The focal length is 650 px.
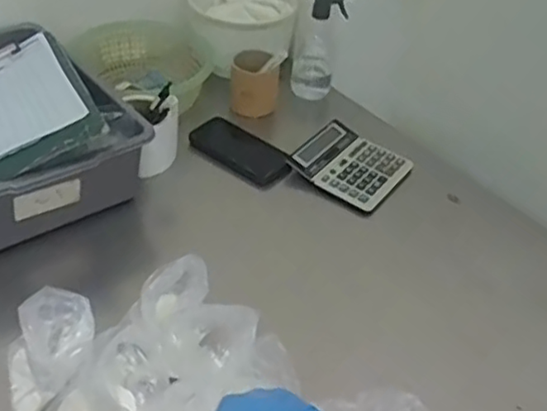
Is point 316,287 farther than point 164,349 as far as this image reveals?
Yes

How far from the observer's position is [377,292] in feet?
2.930

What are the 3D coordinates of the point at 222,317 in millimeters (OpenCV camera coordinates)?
(-55, 121, 696)

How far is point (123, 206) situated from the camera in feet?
3.139

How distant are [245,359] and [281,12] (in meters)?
0.785

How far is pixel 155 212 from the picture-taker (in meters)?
1.015

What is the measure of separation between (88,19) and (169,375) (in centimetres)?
82.2

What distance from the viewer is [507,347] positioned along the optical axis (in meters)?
0.797

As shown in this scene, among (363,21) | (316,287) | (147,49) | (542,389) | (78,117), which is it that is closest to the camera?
(542,389)

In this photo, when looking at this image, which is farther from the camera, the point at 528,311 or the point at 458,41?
the point at 458,41

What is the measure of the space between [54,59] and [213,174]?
30.0 cm

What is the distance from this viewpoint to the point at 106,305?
0.987 metres

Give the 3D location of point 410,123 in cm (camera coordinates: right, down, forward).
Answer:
(26.4, -15.8, 127.4)

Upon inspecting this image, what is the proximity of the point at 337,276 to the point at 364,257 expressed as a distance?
4.9 centimetres

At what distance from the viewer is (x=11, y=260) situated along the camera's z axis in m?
0.859

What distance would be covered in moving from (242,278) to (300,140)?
30.2 centimetres

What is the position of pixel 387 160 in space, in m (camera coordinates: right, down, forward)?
(0.184, -0.072, 1.065)

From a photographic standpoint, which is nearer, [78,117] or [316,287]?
[78,117]

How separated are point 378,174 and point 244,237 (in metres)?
0.233

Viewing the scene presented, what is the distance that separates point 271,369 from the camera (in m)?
0.700

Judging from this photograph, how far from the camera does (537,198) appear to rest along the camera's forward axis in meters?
1.238

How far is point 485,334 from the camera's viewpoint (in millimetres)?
809

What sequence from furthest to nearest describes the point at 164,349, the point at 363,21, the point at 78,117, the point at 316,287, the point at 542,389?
1. the point at 363,21
2. the point at 316,287
3. the point at 78,117
4. the point at 542,389
5. the point at 164,349
